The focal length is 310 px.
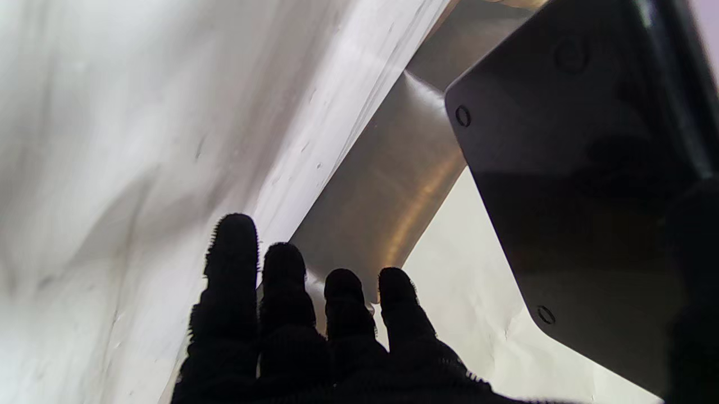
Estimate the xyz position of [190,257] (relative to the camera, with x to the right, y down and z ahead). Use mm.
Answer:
(-126, 41, 229)

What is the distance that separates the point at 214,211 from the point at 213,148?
0.061m

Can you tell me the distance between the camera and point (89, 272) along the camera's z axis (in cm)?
14.3

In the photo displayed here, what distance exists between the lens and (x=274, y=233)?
409 millimetres

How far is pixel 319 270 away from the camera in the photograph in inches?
19.73

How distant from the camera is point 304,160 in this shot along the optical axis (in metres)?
0.348

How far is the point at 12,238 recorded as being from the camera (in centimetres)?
10.2

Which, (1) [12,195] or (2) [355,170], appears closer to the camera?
(1) [12,195]

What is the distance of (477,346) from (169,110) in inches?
19.55

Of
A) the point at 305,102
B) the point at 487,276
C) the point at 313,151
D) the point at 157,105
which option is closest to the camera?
the point at 157,105

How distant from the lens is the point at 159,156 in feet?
0.466

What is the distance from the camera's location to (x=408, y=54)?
21.03 inches

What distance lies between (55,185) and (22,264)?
34mm

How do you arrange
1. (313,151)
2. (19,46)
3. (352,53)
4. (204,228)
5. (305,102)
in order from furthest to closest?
(313,151) > (352,53) > (305,102) > (204,228) > (19,46)

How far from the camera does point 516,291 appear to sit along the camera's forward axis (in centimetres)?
48.6

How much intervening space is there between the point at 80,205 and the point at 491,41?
26.27 inches

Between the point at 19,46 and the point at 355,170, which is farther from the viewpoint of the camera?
the point at 355,170

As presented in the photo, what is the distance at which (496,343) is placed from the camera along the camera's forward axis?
1.531 ft

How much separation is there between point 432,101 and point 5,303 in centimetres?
56.7

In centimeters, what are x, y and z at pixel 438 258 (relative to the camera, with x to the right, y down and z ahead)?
(13.1, 9.1, 50.0)

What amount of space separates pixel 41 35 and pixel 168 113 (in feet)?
0.179

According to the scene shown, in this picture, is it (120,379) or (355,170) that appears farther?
(355,170)

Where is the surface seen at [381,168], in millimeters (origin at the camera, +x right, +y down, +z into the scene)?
(40, -60, 533)
